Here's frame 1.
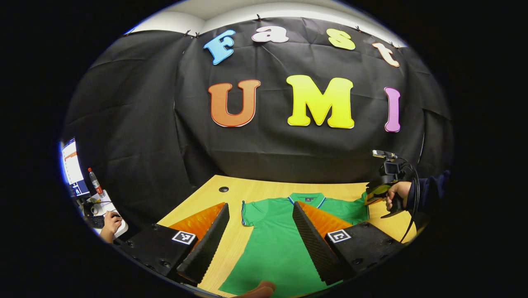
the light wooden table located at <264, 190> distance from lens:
612 mm
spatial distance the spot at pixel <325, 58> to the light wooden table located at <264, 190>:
844 mm
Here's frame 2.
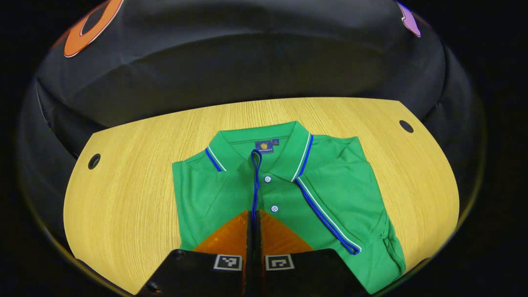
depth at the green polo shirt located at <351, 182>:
181 mm
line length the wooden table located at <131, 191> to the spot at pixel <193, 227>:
138 mm
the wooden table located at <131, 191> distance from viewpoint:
179 mm
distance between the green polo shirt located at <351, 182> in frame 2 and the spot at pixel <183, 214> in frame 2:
225 mm
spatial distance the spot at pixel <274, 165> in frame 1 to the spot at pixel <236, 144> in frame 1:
233 mm
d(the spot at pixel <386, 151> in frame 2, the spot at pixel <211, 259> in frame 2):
308 mm
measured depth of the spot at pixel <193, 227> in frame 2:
152 mm
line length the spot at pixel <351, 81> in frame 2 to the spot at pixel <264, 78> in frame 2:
218 mm
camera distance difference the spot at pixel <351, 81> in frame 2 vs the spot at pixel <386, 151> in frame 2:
87 mm
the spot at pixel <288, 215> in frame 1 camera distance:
432 mm
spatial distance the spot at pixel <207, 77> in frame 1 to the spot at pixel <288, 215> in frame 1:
905 mm
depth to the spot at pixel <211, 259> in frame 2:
59 mm
